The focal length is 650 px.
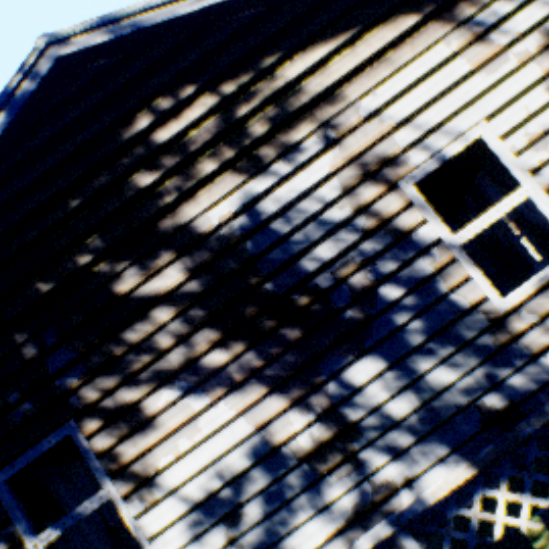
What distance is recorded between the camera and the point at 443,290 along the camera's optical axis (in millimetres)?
6209

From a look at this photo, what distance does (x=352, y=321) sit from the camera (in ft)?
20.6

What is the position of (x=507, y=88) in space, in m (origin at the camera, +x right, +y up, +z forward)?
(2.29, 1.82, 6.45)

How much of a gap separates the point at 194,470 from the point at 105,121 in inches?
147

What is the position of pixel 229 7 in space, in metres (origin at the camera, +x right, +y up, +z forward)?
(-0.46, 2.74, 6.79)

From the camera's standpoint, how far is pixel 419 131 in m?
6.50

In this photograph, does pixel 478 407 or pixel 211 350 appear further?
pixel 211 350

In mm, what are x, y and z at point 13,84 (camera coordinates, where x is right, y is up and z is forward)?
(-2574, 1865, 6492)

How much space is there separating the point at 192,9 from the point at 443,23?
8.26 feet

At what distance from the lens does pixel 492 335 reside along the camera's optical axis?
19.9ft

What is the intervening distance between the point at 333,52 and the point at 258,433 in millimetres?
3917

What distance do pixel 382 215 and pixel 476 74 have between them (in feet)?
5.56

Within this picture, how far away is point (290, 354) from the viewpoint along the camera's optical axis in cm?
630

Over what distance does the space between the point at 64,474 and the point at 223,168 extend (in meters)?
7.92

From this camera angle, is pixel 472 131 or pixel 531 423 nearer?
pixel 531 423

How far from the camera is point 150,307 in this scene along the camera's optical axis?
6.57 meters

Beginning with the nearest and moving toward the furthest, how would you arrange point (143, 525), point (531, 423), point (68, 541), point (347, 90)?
point (531, 423), point (143, 525), point (347, 90), point (68, 541)

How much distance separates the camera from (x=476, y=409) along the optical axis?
19.7 feet

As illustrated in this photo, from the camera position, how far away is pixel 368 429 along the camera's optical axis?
609cm

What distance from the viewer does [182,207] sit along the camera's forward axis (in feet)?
22.0

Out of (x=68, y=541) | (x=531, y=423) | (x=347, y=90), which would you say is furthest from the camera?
(x=68, y=541)

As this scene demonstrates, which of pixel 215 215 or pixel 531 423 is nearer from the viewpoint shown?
pixel 531 423

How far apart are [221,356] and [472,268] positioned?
2556mm
